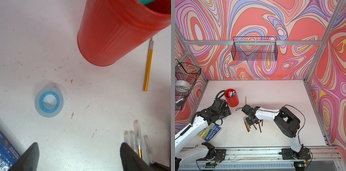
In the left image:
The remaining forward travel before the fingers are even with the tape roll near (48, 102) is 0.117 m.
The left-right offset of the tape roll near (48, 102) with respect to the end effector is 0.058 m to the left.
